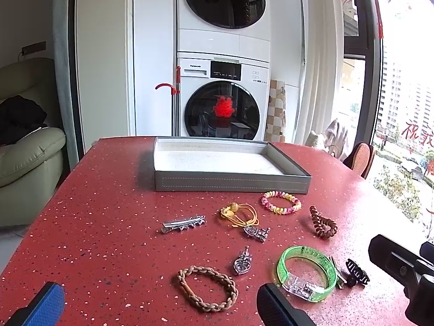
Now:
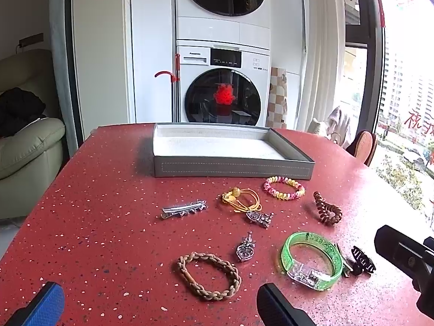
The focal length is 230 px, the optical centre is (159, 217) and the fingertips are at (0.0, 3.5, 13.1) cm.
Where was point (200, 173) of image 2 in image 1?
[200, 188]
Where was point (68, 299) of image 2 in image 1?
[71, 309]
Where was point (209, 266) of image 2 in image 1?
[207, 279]
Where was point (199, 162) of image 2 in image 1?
[198, 177]
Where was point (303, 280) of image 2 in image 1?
[298, 292]
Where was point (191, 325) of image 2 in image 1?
out of view
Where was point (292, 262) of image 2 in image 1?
[287, 275]
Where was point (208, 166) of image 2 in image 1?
[207, 181]
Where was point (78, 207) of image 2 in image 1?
[80, 220]
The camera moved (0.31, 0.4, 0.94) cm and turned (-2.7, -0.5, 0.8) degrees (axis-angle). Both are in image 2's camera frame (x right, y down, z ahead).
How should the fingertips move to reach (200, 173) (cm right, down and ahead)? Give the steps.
Match in image 1: (200, 188)
Lens distortion: small
Without the rotation = (200, 188) rotated by (2.7, 0.5, -0.8) degrees = (202, 176)
Shift in y = 176 - 173 = 3 px, too small to triangulate
Estimated depth ~ 35.5 cm
Right of the camera ~ 6.6 cm
Down from the camera ~ -7.0 cm
From the fingertips = (right, down, depth) - fingertips = (6.6, -7.0, 35.5) - (0.0, 3.5, 13.1) = (6.6, -10.5, 22.4) cm
Between the fingers? no
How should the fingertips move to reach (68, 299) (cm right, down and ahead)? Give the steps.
Match in image 1: (71, 309)
Lens distortion: too large to triangulate
Estimated depth ~ 18.9 cm
Right of the camera ~ -8.3 cm
Down from the camera ~ 7.4 cm
From the fingertips = (right, down, depth) - fingertips = (-8.3, 7.4, 18.9) - (0.0, 3.5, 13.1) = (-8.3, 3.9, 5.8) cm
Between the fingers? no
